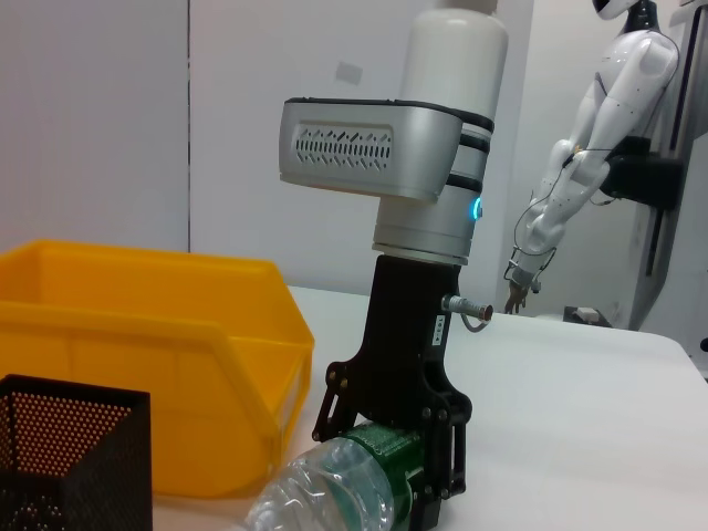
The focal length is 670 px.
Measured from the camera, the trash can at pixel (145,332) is 0.37 m away.
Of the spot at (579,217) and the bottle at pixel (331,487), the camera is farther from the spot at (579,217).
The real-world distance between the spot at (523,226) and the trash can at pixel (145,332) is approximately 1.78 m.
